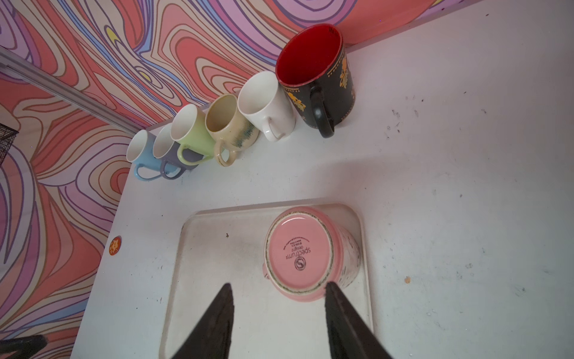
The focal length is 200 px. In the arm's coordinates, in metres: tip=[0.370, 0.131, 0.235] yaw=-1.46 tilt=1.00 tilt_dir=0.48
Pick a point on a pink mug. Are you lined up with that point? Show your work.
Pink mug: pixel (311, 255)
Going straight down, the gripper lands at: (352, 282)
Gap right in the picture ~ -0.015 m
Gap up in the picture ~ 0.025 m
Picture right, in the arm's axes = (cos(yaw), sin(yaw)) = (cos(-1.46), sin(-1.46)) = (0.111, -0.994)
Picture up, in the arm's axes = (-sin(yaw), cos(yaw)) = (0.994, 0.111)
Move = gap right * picture right + gap up * picture up = -0.015 * (0.111, -0.994) + 0.025 * (0.994, 0.111) = (0.023, 0.018) m
New position = tip + move = (0.370, 0.131) + (0.023, 0.018) = (0.393, 0.149) m
Length of the move = sqrt(0.023**2 + 0.018**2) = 0.029 m
Lined up (within 0.02 m)? 0.029 >= 0.02, so no
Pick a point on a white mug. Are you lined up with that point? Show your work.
White mug: pixel (258, 94)
Going straight down, the gripper lands at: (352, 282)
Gap right in the picture ~ -0.101 m
Gap up in the picture ~ 0.287 m
Picture right, in the arm's axes = (cos(yaw), sin(yaw)) = (cos(-1.46), sin(-1.46)) = (0.111, -0.994)
Picture up, in the arm's axes = (-sin(yaw), cos(yaw)) = (0.994, 0.111)
Move = gap right * picture right + gap up * picture up = -0.101 * (0.111, -0.994) + 0.287 * (0.994, 0.111) = (0.274, 0.132) m
New position = tip + move = (0.370, 0.131) + (0.274, 0.132) = (0.644, 0.263) m
Length of the move = sqrt(0.274**2 + 0.132**2) = 0.304 m
Lined up (within 0.02 m)? 0.304 >= 0.02, so no
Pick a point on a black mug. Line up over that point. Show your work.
Black mug: pixel (311, 66)
Going straight down, the gripper lands at: (352, 282)
Gap right in the picture ~ -0.005 m
Gap up in the picture ~ 0.323 m
Picture right, in the arm's axes = (cos(yaw), sin(yaw)) = (cos(-1.46), sin(-1.46)) = (0.111, -0.994)
Picture up, in the arm's axes = (-sin(yaw), cos(yaw)) = (0.994, 0.111)
Move = gap right * picture right + gap up * picture up = -0.005 * (0.111, -0.994) + 0.323 * (0.994, 0.111) = (0.321, 0.041) m
New position = tip + move = (0.370, 0.131) + (0.321, 0.041) = (0.691, 0.172) m
Length of the move = sqrt(0.321**2 + 0.041**2) = 0.324 m
Lined up before moving (within 0.02 m)? 0.324 >= 0.02, so no
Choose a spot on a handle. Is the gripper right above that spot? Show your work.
Handle: pixel (323, 120)
Going straight down, the gripper lands at: (352, 282)
Gap right in the picture ~ 0.007 m (measured in the arm's xy plane; from this camera angle, the point appears left of the landing spot)
Gap up in the picture ~ 0.189 m
Picture right, in the arm's axes = (cos(yaw), sin(yaw)) = (cos(-1.46), sin(-1.46)) = (0.111, -0.994)
Picture up, in the arm's axes = (-sin(yaw), cos(yaw)) = (0.994, 0.111)
Move = gap right * picture right + gap up * picture up = 0.007 * (0.111, -0.994) + 0.189 * (0.994, 0.111) = (0.189, 0.014) m
New position = tip + move = (0.370, 0.131) + (0.189, 0.014) = (0.559, 0.145) m
Length of the move = sqrt(0.189**2 + 0.014**2) = 0.190 m
Lined up (within 0.02 m)? 0.190 >= 0.02, so no
